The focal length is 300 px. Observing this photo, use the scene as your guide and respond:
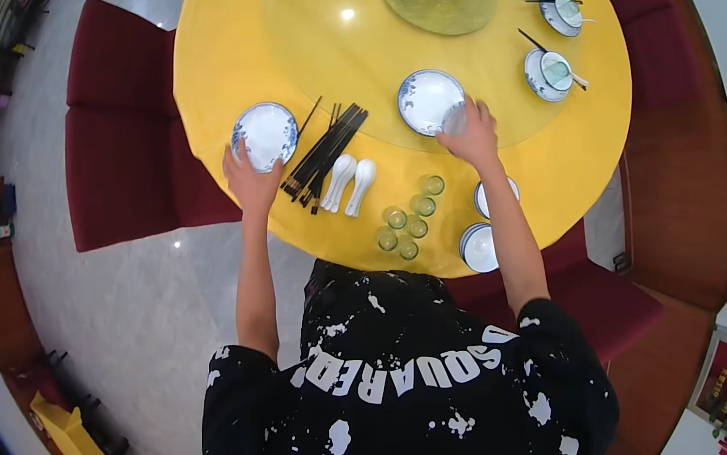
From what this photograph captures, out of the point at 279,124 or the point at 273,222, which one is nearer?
the point at 279,124

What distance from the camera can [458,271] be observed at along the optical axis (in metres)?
0.724

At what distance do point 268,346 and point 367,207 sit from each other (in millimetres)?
386

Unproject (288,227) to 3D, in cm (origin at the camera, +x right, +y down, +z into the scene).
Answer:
(-17.9, 0.2, 70.5)

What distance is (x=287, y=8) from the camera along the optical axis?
0.628 meters

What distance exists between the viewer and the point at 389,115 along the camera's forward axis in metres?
0.660

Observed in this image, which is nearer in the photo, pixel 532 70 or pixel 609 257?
pixel 532 70

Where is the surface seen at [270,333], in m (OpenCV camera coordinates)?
(-0.157, 0.178, 0.465)

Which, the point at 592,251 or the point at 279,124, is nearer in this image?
the point at 279,124

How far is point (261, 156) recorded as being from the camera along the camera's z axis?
633 millimetres

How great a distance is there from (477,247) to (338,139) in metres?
0.405

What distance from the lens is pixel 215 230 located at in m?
1.499

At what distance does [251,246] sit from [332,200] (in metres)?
0.247

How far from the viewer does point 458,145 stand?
51.7cm

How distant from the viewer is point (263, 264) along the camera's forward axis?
0.511 metres

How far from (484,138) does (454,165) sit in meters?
0.197

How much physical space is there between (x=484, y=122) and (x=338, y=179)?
0.342 meters

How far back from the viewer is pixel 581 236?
0.989 metres

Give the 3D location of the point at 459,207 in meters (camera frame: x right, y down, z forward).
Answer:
(0.233, -0.046, 0.701)

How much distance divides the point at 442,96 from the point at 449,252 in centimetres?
37.6

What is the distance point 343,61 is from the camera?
65.2 centimetres
